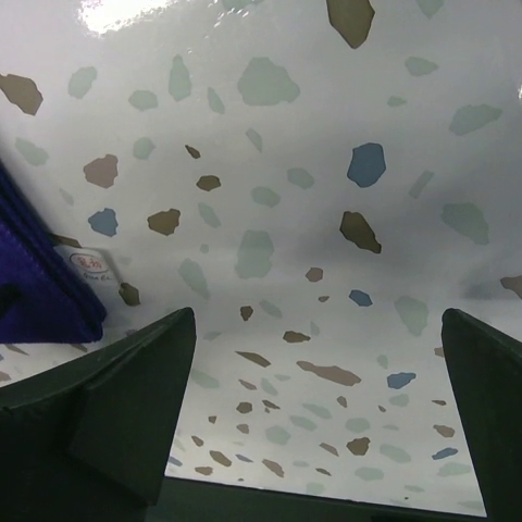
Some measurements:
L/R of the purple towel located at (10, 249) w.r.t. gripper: left
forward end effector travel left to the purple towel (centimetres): 5
